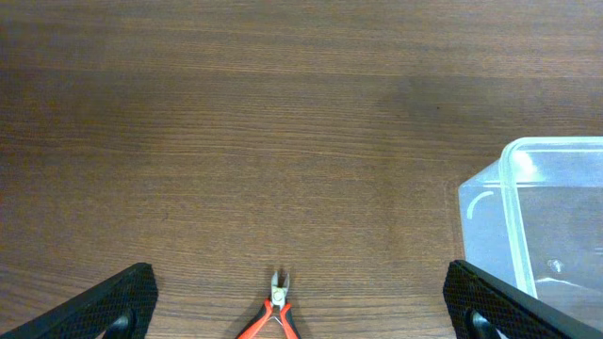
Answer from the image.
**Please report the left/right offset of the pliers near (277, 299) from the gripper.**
Roughly 2.2 cm to the left.

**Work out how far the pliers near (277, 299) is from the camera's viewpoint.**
Maybe 27.8 cm.

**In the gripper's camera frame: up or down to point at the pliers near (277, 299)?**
Looks like down.

